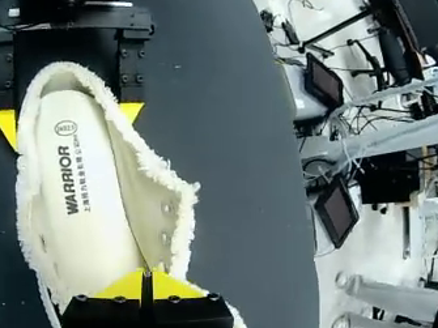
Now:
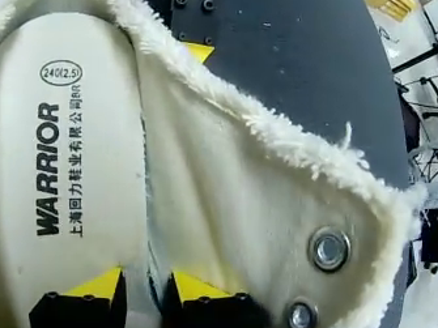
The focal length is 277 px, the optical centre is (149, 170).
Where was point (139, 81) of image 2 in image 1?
[108, 130]
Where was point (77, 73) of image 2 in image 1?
[75, 127]
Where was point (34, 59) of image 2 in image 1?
[50, 121]
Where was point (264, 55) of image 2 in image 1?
[175, 87]
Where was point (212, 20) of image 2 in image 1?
[142, 87]
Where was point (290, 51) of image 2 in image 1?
[193, 79]
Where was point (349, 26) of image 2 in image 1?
[241, 44]
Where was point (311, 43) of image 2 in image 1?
[208, 69]
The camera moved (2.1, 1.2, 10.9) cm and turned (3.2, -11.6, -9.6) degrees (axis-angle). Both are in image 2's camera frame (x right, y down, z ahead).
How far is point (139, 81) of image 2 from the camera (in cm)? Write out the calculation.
Same point in image 1: (108, 130)
Lens distortion: small
Without the rotation = (108, 130) rotated by (-3.2, 11.6, 9.6) degrees = (170, 144)
Parallax in y = 144 - 81 = 63 px
Pixels from centre = 144 - 170 = -26 px
Depth = (focal length * move down - pixels from centre * move ahead) / parallax = (277 * 1.2 - (-26) * 10.9) / 63 = (332.4 - (-283.4)) / 63 = 615.8 / 63 = 9.8 cm
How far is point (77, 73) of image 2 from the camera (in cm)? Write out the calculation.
Same point in image 1: (75, 127)
Lens distortion: too large to triangulate
Estimated depth: about 10.2 cm
